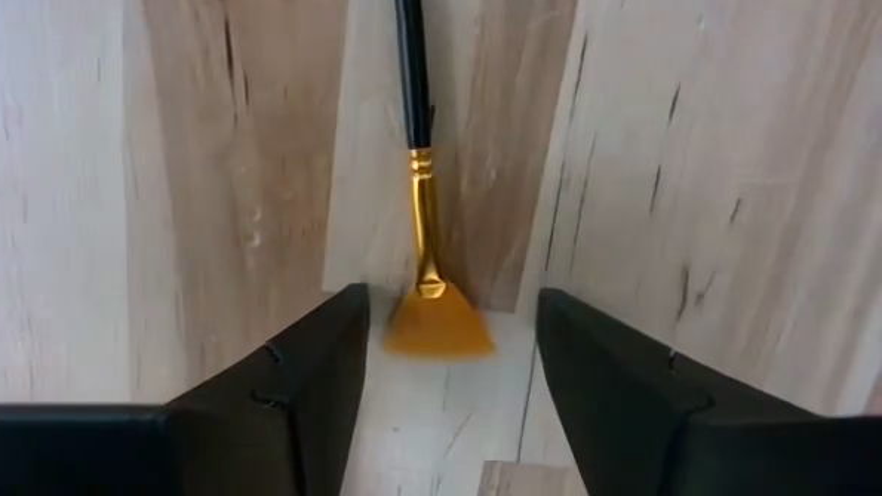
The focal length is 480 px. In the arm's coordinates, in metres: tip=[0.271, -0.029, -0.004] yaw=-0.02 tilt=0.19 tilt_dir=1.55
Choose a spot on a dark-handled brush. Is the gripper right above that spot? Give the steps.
Dark-handled brush: at (415, 141)
Spot straight below the gripper: (455, 318)
Gap right in the picture ≈ -0.009 m
Gap up in the picture ≈ 0.040 m
Picture right, in the arm's axes = (cos(yaw), sin(yaw)) = (cos(-0.02), sin(-0.02)) = (1.000, -0.020)
Picture up, in the arm's axes = (-sin(yaw), cos(yaw)) = (0.020, 1.000)
Move = gap right × picture right + gap up × picture up = -0.009 × (1.000, -0.020) + 0.040 × (0.020, 1.000) = (-0.008, 0.040) m
Target = tip + move = (0.271, -0.029) + (-0.008, 0.040) = (0.263, 0.011) m
Distance to move = √((-0.008)² + 0.040²) = 0.041 m
Lined up (within 0.02 m)? 0.041 ≥ 0.02, so no
